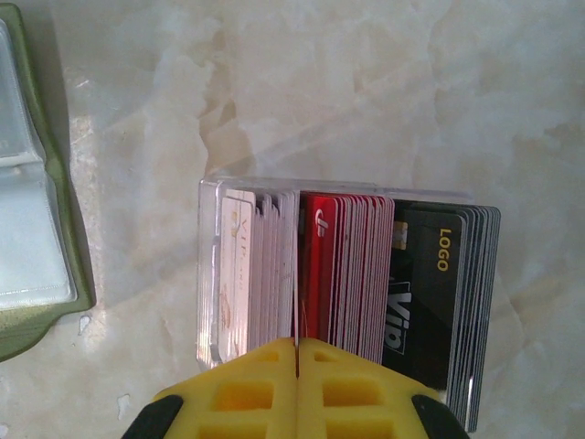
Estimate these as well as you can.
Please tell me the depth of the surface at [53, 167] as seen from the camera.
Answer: 18.6 centimetres
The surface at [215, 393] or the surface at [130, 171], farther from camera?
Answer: the surface at [130, 171]
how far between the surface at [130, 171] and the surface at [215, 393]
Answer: 15.8 centimetres
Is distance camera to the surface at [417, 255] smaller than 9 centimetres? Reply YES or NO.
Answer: NO
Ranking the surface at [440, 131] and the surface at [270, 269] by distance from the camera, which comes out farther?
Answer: the surface at [440, 131]
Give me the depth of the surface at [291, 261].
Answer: 14.2 centimetres
